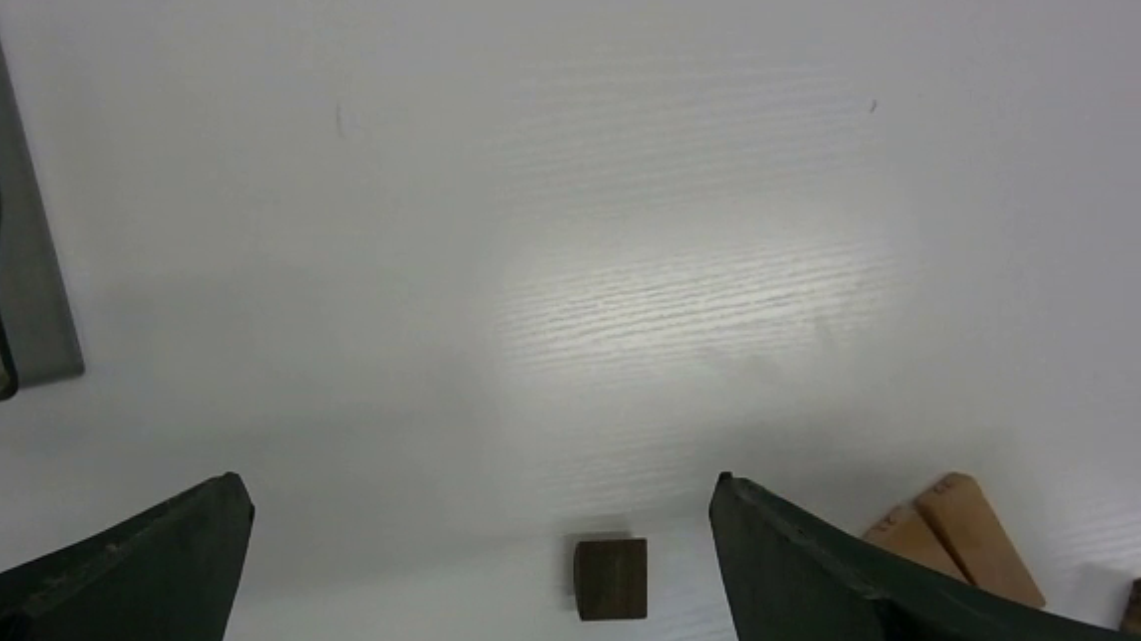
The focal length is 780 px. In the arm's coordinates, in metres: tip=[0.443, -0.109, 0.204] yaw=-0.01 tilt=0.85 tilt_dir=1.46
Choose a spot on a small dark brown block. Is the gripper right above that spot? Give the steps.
Small dark brown block: at (608, 564)
Spot straight below the gripper: (447, 427)
Error right in the picture ≈ 0.068 m
Error up in the picture ≈ -0.059 m
Picture right, in the arm's axes = (cos(yaw), sin(yaw)) = (cos(-0.01), sin(-0.01)) = (1.000, -0.010)
Picture up, in the arm's axes = (-sin(yaw), cos(yaw)) = (0.010, 1.000)
Move = error right × picture right + error up × picture up = 0.068 × (1.000, -0.010) + (-0.059) × (0.010, 1.000) = (0.067, -0.060) m
Goal = tip + move = (0.443, -0.109) + (0.067, -0.060) = (0.510, -0.169) m
Length of the move = √(0.067² + (-0.060)²) = 0.090 m
Lined up (within 0.02 m)? 0.090 ≥ 0.02, so no
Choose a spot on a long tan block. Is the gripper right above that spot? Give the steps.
Long tan block: at (905, 534)
Spot straight below the gripper: (447, 427)
Error right in the picture ≈ 0.207 m
Error up in the picture ≈ -0.053 m
Picture right, in the arm's axes = (cos(yaw), sin(yaw)) = (cos(-0.01), sin(-0.01)) = (1.000, -0.010)
Picture up, in the arm's axes = (-sin(yaw), cos(yaw)) = (0.010, 1.000)
Move = error right × picture right + error up × picture up = 0.207 × (1.000, -0.010) + (-0.053) × (0.010, 1.000) = (0.206, -0.055) m
Goal = tip + move = (0.443, -0.109) + (0.206, -0.055) = (0.649, -0.164) m
Length of the move = √(0.206² + (-0.055)²) = 0.213 m
Lined up (within 0.02 m)? 0.213 ≥ 0.02, so no
